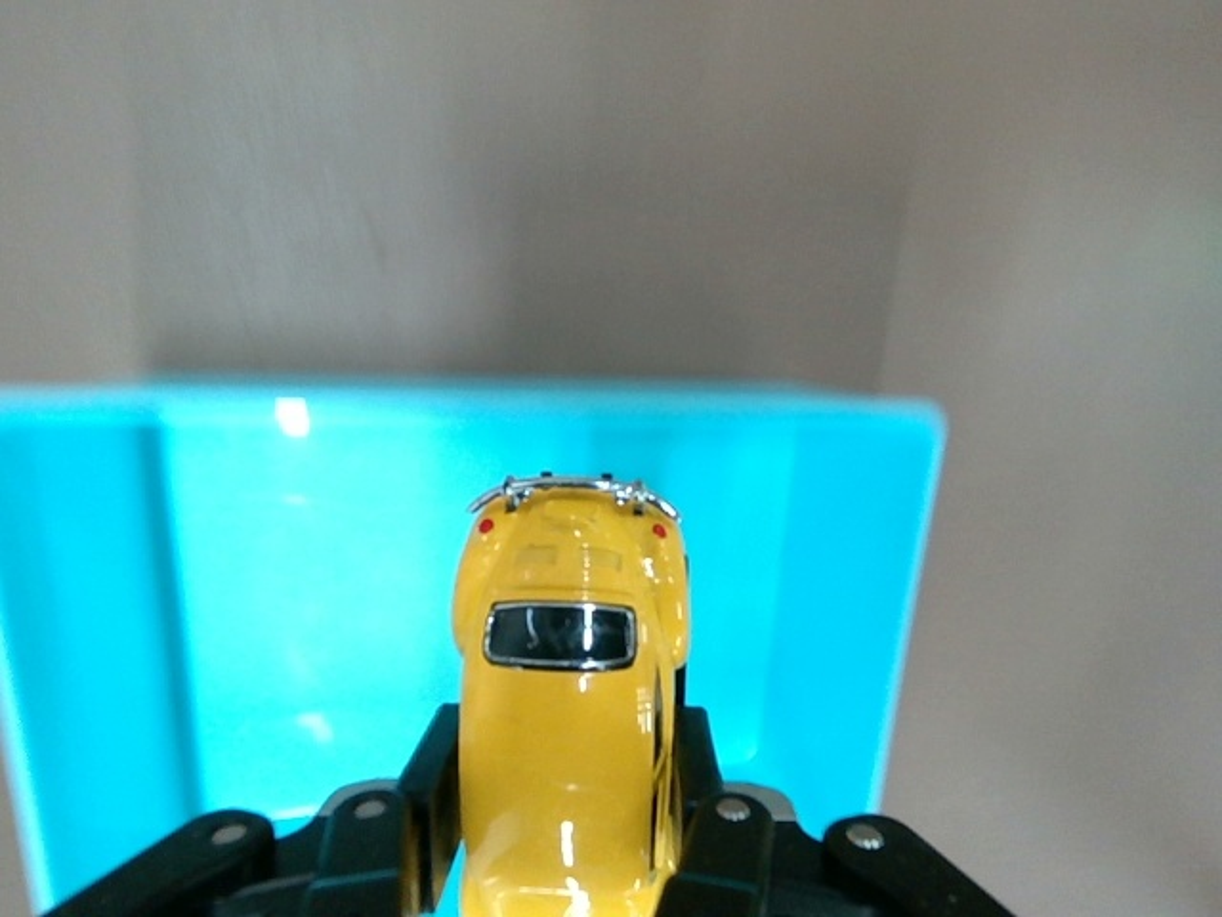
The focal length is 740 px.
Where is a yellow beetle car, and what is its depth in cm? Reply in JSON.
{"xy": [569, 593], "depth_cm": 13.3}
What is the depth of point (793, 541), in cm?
38.8
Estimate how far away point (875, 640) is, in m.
0.33
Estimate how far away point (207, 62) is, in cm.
27.6
